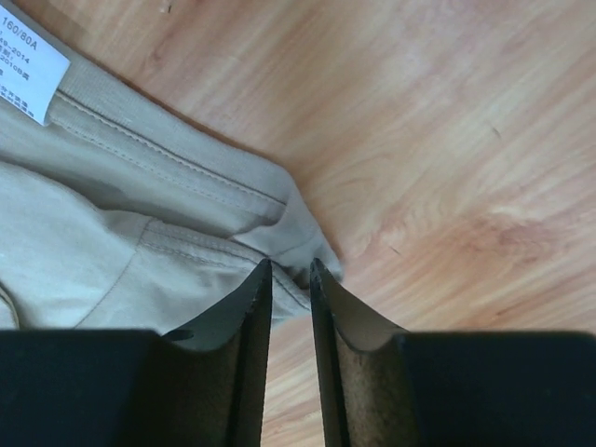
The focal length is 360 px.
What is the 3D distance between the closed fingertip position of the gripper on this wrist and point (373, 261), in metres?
0.04

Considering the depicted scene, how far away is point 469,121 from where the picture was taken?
0.12 metres

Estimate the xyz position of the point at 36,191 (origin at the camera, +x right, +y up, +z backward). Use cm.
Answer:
(-10.1, 1.2, -13.9)

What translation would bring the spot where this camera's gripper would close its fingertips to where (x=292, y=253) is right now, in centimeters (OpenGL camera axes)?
(0.1, 0.7, -0.3)

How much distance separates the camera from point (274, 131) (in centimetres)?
12.5

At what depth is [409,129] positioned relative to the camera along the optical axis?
0.12 m

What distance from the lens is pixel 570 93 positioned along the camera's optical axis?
0.11m

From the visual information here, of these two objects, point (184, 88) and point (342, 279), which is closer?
point (184, 88)

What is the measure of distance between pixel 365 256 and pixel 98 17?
12.8 cm

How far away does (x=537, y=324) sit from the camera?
0.583 ft

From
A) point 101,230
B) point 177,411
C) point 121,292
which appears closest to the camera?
point 177,411

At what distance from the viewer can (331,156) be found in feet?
0.42

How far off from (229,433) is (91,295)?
0.14 m

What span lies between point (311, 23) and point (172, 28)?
0.04 meters

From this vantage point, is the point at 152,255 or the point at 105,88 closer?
the point at 105,88

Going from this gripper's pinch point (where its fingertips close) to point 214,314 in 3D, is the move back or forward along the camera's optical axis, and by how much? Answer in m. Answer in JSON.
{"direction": "back", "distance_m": 0.058}

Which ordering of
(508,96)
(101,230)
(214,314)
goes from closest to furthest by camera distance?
1. (214,314)
2. (508,96)
3. (101,230)

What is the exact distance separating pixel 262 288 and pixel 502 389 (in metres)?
0.09

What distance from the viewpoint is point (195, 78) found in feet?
0.38

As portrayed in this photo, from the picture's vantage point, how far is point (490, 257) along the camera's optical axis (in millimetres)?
153

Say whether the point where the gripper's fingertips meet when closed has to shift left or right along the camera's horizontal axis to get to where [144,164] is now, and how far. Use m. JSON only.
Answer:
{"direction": "left", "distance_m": 0.054}

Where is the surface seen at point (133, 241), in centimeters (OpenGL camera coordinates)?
(-6.6, -0.8, -14.8)

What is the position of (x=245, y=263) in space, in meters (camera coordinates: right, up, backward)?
(-0.021, -0.018, -0.155)

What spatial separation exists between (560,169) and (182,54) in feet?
0.44

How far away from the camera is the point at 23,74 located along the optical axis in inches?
4.35

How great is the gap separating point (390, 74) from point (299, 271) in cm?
8.7

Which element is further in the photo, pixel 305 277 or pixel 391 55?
pixel 305 277
